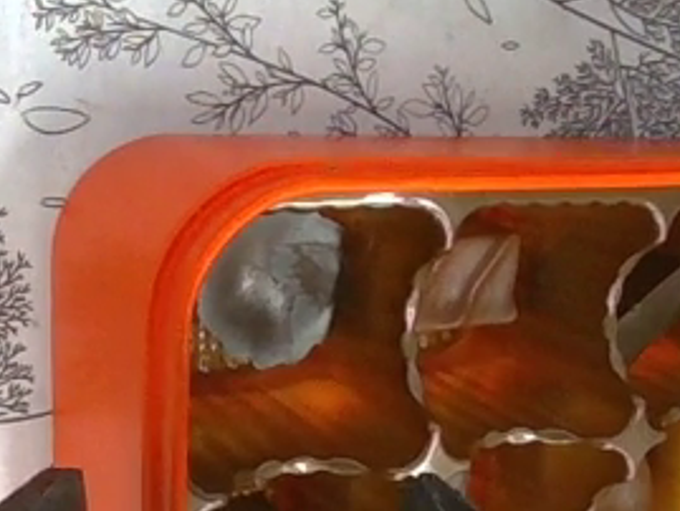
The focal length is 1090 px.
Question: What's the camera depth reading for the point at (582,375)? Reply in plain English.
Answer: The image puts the point at (582,375) at a depth of 20.4 cm.

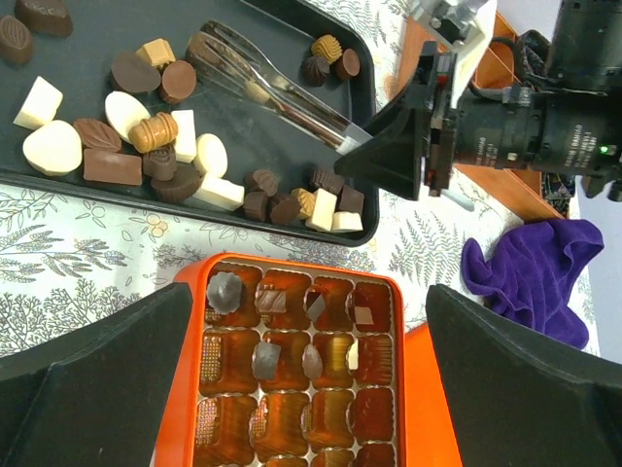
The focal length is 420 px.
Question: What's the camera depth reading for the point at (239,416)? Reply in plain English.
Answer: The image puts the point at (239,416) at a depth of 28.1 cm.

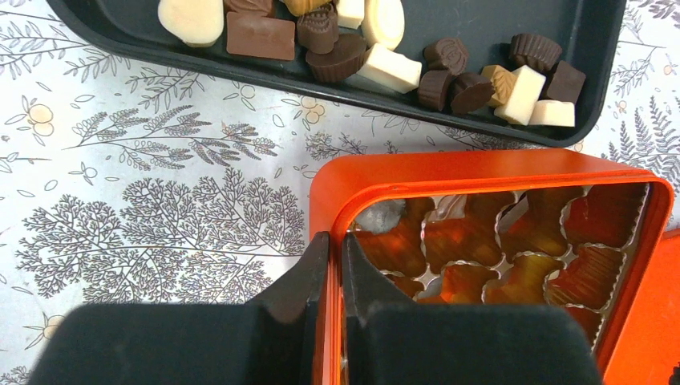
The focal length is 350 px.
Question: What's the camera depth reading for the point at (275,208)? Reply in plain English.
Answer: The image puts the point at (275,208) at a depth of 21.7 cm.

